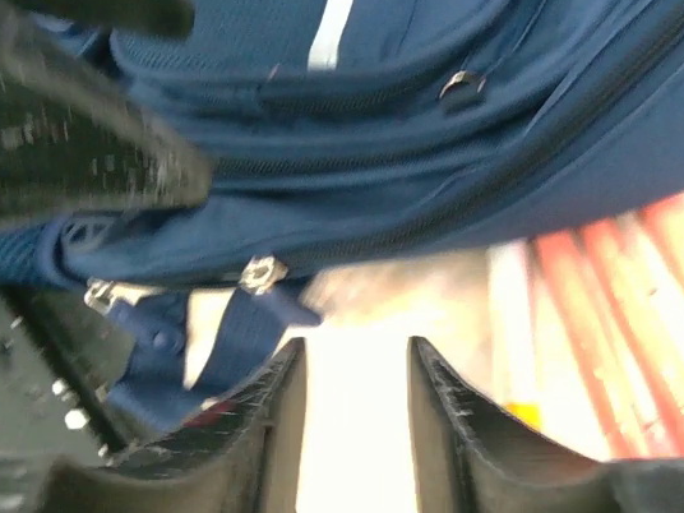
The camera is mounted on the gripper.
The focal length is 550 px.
Of the two, pixel (346,428) and pixel (654,420), which one is farther back?
pixel (346,428)
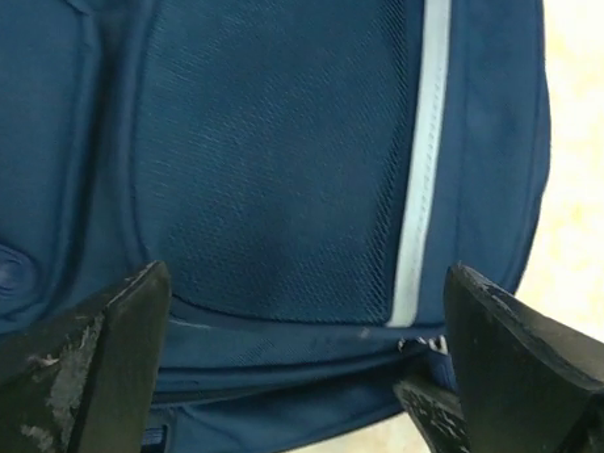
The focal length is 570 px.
Of the two, pixel (130,322) and pixel (558,126), which one is farther back?
pixel (558,126)
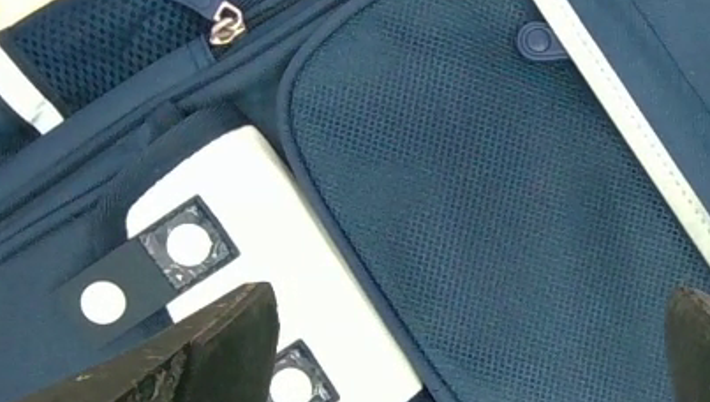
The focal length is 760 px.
Of the two, pixel (427,311) and pixel (677,360), which one is farther back?
pixel (427,311)
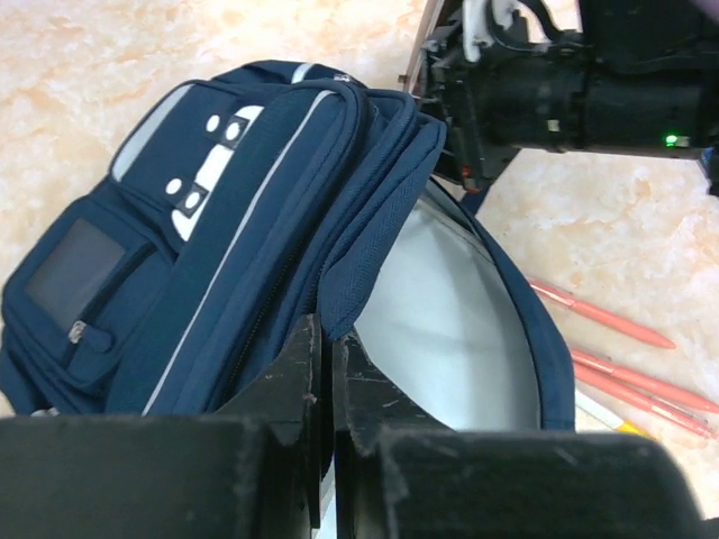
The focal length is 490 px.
Of the two, pixel (600,197) and pixel (454,135), which one is farther back?
pixel (600,197)
